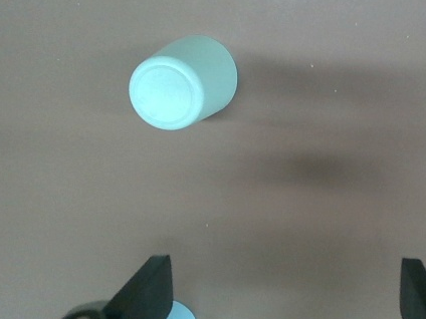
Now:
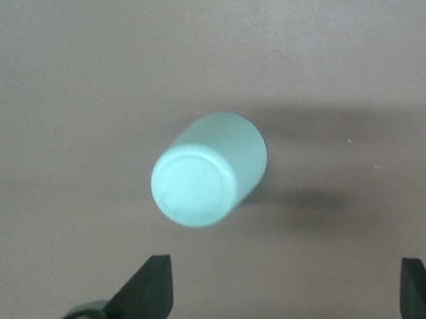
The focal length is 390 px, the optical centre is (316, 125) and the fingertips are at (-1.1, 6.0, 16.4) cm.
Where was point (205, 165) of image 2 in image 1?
[177, 76]
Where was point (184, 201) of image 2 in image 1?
[158, 106]
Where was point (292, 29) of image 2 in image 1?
out of view
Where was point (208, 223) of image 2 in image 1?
[179, 126]
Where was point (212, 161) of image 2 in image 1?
[183, 72]
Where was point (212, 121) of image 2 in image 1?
[187, 42]
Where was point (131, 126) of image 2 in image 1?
[114, 45]
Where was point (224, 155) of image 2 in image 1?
[194, 70]
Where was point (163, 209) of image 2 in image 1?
[139, 112]
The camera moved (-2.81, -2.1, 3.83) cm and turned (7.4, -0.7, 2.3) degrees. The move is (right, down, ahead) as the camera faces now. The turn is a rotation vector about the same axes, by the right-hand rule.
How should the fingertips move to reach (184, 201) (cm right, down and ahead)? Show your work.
Same point in image 1: (158, 106)
Lens distortion: small
With the camera's turn undone = (158, 106) rotated by (-7.4, 0.7, -2.3) degrees = (163, 163)
Disparity in y = 163 - 201 = -38 px
Pixels from centre = 163 - 125 = 38 px
Depth = (focal length · move down - pixels from centre · move ahead) / disparity = (390 · (-2.1) - 38 · 3.83) / (-38) = (-819 - 145.54) / (-38) = -964.54 / (-38) = 25.4 cm
Right of the camera = (x - centre x) · depth / focal length = (184 - 316) · 25.4 / 390 = -8.6 cm
Down from the camera = (y - centre y) · depth / focal length = (201 - 125) · 25.4 / 390 = 4.9 cm
From the fingertips = (right, down, depth) - fingertips = (-8.6, 4.9, 25.4) - (-1.1, 6.0, 16.4) = (-7.5, -1.1, 9.0) cm
Is that point where the fingertips would close? no
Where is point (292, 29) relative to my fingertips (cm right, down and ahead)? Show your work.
Same point in image 1: out of view, so can't triangulate
Depth ≈ 31.1 cm
Right of the camera = (x - centre x) · depth / focal length = (292 - 316) · 31.1 / 390 = -1.9 cm
Down from the camera = (y - centre y) · depth / focal length = (29 - 125) · 31.1 / 390 = -7.7 cm
From the fingertips = (right, down, depth) - fingertips = (-1.9, -7.7, 31.1) - (-1.1, 6.0, 16.4) = (-0.8, -13.7, 14.7) cm
Is that point where the fingertips would close? no
